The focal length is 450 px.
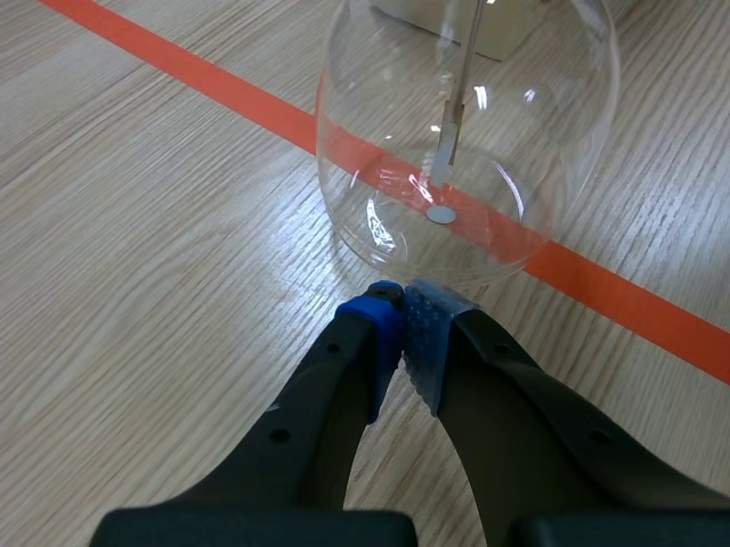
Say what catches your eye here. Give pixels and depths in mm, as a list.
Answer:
- electroscope flask (468,125): 213 mm

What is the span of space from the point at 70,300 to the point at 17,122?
0.376 ft

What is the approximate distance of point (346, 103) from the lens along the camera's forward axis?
0.22 metres

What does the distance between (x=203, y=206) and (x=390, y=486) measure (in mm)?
135

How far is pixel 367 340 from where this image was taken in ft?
0.32

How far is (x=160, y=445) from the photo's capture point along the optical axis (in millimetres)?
147

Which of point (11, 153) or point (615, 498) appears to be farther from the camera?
point (11, 153)

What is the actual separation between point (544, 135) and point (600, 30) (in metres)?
0.09

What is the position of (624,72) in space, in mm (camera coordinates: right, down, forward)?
(133, -110, 231)

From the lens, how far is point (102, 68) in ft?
0.78

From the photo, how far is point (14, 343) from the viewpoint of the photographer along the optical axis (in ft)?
0.54

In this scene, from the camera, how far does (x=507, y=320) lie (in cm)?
16.6

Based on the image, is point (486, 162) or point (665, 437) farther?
point (486, 162)

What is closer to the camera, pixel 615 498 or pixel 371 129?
pixel 615 498

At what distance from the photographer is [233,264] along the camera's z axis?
17.9 cm

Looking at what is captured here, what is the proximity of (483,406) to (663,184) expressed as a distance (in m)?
0.17

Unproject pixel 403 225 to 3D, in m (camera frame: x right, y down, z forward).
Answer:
(0.014, -0.024, 0.186)

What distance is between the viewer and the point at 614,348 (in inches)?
6.32
